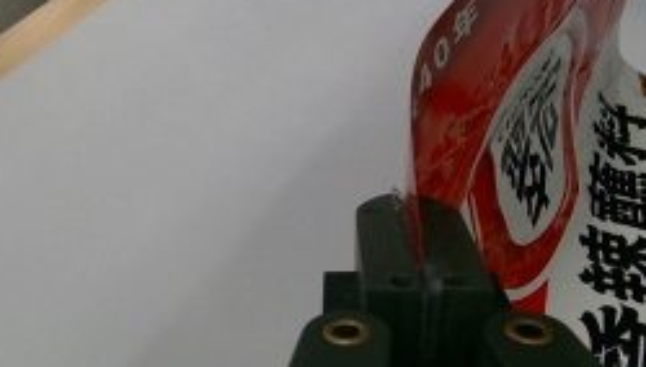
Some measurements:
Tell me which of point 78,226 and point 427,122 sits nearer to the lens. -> point 427,122
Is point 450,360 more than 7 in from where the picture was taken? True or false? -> false
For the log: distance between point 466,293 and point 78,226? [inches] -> 10.1
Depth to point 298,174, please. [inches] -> 11.3
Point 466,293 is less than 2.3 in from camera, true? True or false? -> false
